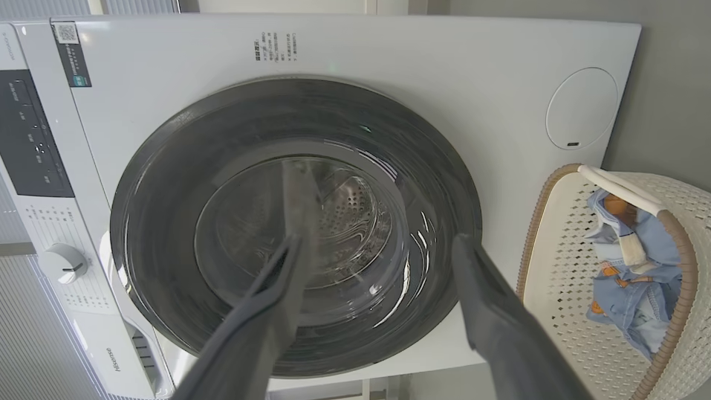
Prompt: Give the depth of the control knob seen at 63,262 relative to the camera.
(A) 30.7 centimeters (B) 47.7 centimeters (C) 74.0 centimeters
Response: B

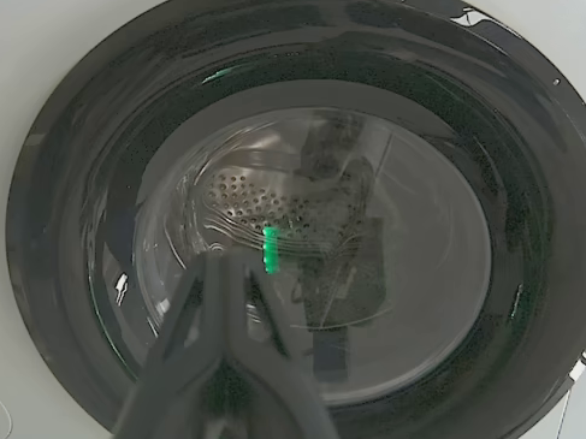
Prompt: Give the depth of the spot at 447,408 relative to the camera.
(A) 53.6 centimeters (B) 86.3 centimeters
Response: A

